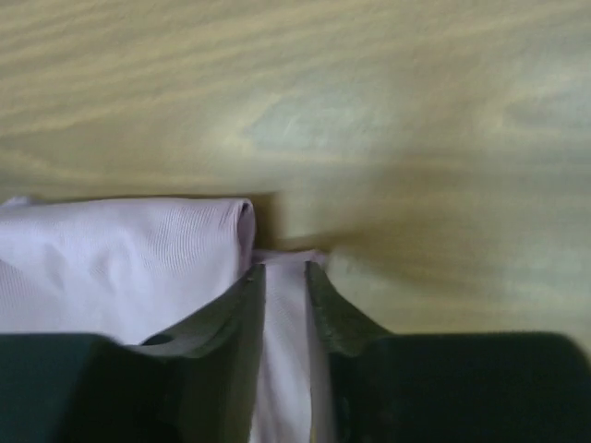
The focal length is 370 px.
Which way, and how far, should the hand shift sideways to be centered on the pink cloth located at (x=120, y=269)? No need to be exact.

left: 3 inches

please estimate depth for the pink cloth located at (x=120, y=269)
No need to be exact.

about 7 inches

